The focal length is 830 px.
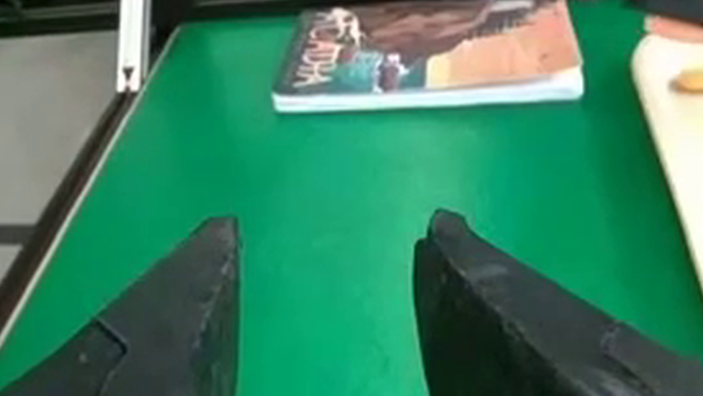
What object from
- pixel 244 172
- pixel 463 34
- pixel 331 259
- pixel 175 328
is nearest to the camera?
pixel 175 328

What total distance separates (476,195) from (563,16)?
0.689ft

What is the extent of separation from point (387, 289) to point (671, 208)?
165 millimetres

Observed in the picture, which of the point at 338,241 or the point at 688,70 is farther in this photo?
the point at 688,70

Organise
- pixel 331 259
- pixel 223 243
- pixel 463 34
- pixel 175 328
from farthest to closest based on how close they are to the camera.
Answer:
pixel 463 34, pixel 331 259, pixel 223 243, pixel 175 328

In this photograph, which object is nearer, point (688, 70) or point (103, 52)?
point (688, 70)

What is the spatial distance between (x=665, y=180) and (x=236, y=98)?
0.304m

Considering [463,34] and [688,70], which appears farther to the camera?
[463,34]

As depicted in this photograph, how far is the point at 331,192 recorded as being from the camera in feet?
1.727

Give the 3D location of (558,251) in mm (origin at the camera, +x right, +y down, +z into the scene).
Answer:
(110, 27, 465)

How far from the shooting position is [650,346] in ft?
0.248

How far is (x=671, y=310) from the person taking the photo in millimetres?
427

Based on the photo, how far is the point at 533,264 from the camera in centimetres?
46.1

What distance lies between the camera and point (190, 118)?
612mm

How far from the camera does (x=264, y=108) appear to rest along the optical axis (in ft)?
1.994

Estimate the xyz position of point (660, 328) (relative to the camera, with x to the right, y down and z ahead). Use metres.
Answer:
(0.146, 0.061, 0.419)

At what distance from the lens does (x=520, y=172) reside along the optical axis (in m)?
0.519

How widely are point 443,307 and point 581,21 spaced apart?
592mm

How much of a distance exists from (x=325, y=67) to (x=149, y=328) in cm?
56.5

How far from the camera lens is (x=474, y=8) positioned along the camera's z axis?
0.670 m

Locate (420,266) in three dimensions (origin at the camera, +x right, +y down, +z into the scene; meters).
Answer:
(0.008, 0.008, 0.104)

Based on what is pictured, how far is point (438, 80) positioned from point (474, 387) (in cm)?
51.7

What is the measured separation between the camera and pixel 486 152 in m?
0.538
